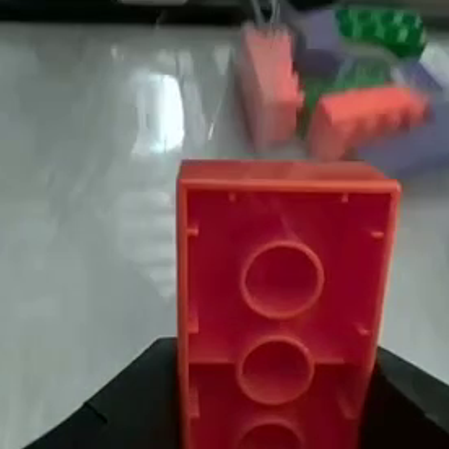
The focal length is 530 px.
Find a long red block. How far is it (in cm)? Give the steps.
Position in the image: (287, 225)
Edge pixels: (179, 343), (374, 343)
Size in pixels = 374 - 179 = 195 px
True size ≈ 3.0 cm
Depth = focal length · true size / size in pixels = 530 · 3.0 / 195 = 8.2 cm
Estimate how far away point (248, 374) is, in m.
0.083
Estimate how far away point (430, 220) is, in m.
0.308
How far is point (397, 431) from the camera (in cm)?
7.6
